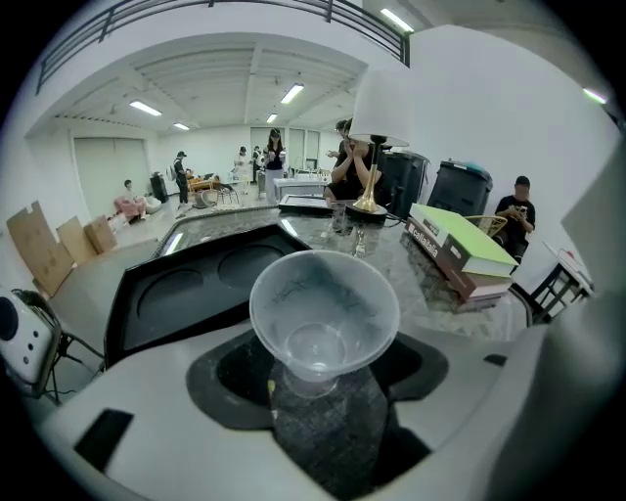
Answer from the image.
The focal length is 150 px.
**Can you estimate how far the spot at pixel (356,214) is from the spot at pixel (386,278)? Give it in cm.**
~23.4 centimeters

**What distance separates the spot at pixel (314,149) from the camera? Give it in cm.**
Looks like 485.6 centimeters.

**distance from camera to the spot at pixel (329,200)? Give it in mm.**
480 millimeters, roughly.

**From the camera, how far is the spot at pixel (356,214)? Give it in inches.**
15.7 inches, roughly.

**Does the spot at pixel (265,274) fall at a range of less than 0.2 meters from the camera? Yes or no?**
Yes.

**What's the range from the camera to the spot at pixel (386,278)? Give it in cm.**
21.1 centimeters from the camera.

